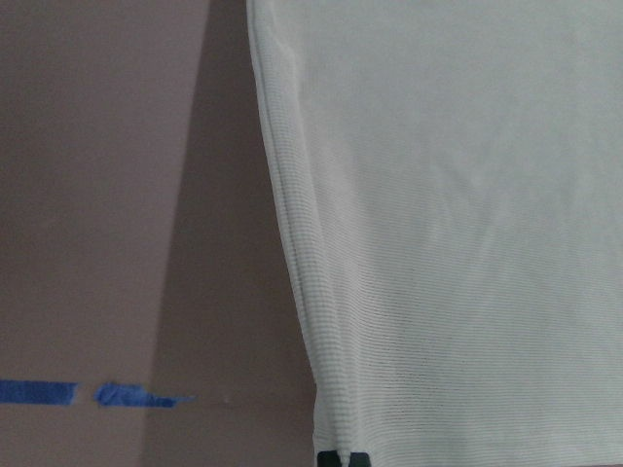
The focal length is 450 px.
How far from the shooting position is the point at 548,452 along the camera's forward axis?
0.972 ft

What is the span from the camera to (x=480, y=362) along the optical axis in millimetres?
287

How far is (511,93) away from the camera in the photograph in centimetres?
32.7

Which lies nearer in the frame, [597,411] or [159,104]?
[159,104]

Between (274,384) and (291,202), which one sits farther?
(274,384)

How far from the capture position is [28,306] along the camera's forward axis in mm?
206

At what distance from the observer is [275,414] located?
0.239m

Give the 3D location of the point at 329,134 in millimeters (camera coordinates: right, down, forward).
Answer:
(10, -61, 272)

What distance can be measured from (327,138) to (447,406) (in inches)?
6.94

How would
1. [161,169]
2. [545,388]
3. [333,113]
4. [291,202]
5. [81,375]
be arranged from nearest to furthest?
[291,202] → [81,375] → [161,169] → [333,113] → [545,388]

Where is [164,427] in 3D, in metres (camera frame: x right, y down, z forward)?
(-0.071, 0.093, 0.220)

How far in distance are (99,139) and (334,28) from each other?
15.5cm

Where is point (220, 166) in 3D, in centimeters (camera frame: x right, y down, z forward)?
(-5.0, -3.8, 24.6)

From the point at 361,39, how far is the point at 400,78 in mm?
35

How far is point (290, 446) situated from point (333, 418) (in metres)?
0.099

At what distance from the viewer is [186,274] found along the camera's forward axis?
23.2 cm

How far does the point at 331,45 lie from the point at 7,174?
0.191m

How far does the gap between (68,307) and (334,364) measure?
133 millimetres

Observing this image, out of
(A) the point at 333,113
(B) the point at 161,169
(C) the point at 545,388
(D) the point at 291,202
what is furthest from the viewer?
(C) the point at 545,388

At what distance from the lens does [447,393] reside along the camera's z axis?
27.4 cm

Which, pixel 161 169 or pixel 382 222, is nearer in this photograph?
pixel 161 169

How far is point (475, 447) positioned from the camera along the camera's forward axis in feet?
0.901

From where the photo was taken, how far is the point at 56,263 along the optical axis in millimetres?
213
